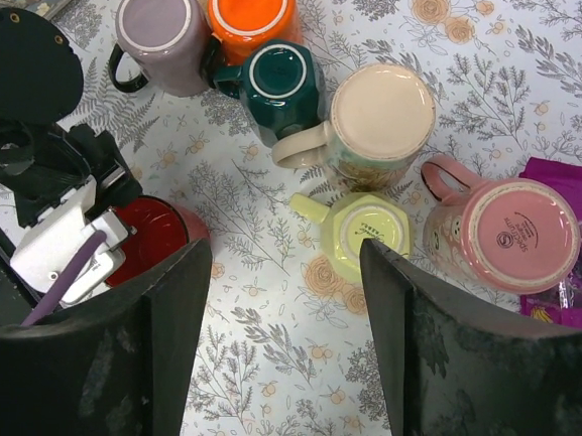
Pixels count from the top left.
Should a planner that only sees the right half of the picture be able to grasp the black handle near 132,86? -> No.
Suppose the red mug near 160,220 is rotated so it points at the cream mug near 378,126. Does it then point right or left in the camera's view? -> Right.
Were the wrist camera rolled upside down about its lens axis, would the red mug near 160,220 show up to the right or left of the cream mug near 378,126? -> Right.
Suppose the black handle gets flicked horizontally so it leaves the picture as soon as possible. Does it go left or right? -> Left.
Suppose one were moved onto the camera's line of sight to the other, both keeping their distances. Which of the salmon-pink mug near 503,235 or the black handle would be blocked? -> The black handle.
